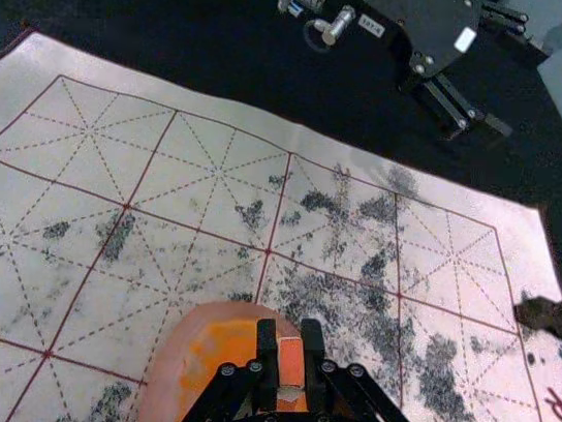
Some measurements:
When you look at this photo, can you tell me which of the two, the point at (407, 282) or the point at (121, 382), is positioned farther away from the camera that took it?
A. the point at (121, 382)
B. the point at (407, 282)
B. the point at (407, 282)
Which is the more distant of the point at (335, 387) and the point at (399, 152)?
A. the point at (335, 387)
B. the point at (399, 152)
B. the point at (399, 152)
Which is farther from the spot the photo was taken from, the point at (394, 42) or the point at (482, 85)?
A. the point at (394, 42)
B. the point at (482, 85)
B. the point at (482, 85)
Please compute the straight-line distance between the point at (335, 387) and the point at (121, 382).
A. 4.8 inches
B. 8.6 inches
A. 4.8 inches
How far is the point at (492, 24) from me, looking through this camera?
A. 10.8 inches
B. 16.5 inches
A. 10.8 inches
Distance between the point at (394, 42) and the point at (492, 24) please
A. 5.6 inches
B. 10.9 inches
C. 2.8 inches
C. 2.8 inches
What's the 3D distance the point at (482, 85) to the point at (407, 282)?
A. 8.4 inches
B. 14.1 inches
C. 5.0 inches
D. 23.5 inches
B. 14.1 inches
